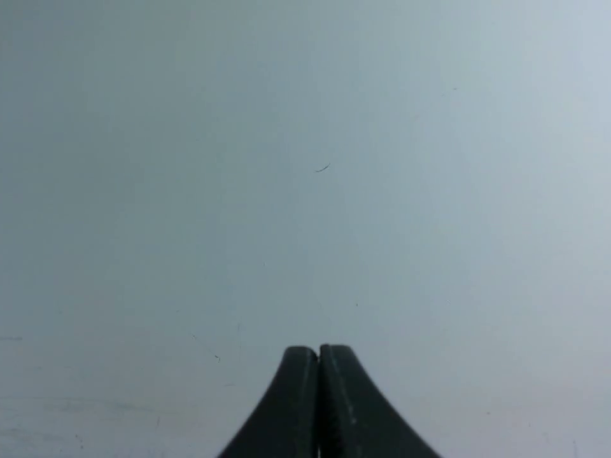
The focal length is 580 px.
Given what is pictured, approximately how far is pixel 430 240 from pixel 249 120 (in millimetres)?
268

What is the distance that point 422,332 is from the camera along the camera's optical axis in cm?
72.7

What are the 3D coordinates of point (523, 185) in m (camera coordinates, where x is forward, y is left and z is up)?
(0.691, -0.259, 0.052)

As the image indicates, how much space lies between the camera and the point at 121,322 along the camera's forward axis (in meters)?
0.760

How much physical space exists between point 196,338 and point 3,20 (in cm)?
47.2

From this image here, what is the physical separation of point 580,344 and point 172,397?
0.520 metres

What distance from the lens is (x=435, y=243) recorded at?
710 mm

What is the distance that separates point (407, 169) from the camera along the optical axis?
705mm

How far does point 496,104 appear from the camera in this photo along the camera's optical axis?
68.8 cm

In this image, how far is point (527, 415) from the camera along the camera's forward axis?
724mm

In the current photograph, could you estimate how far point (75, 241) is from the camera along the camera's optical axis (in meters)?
0.753

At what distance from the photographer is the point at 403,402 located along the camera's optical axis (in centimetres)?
74.1

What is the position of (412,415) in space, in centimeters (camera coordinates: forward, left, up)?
(74.2, -13.7, -24.1)

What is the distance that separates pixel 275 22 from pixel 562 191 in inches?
15.61

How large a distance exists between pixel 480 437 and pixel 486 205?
29.7cm

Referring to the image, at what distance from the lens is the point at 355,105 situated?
0.703 metres

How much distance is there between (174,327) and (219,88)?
31.3 centimetres

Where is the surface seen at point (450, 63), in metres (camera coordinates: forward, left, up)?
(0.690, -0.171, 0.196)
